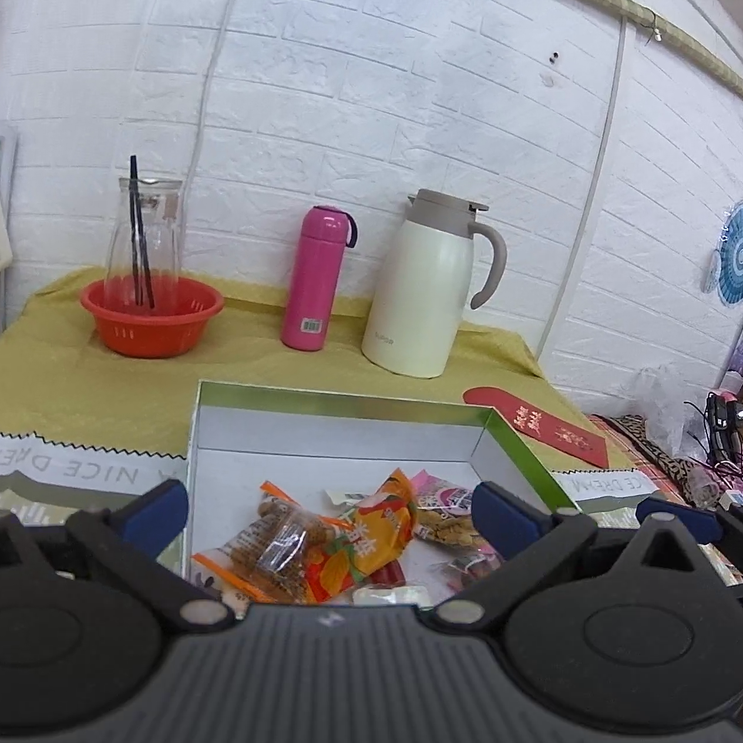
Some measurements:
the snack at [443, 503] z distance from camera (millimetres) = 316
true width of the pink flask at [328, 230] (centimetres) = 6.2
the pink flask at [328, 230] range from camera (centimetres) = 55.1
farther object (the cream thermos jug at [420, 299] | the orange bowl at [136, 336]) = cream thermos jug
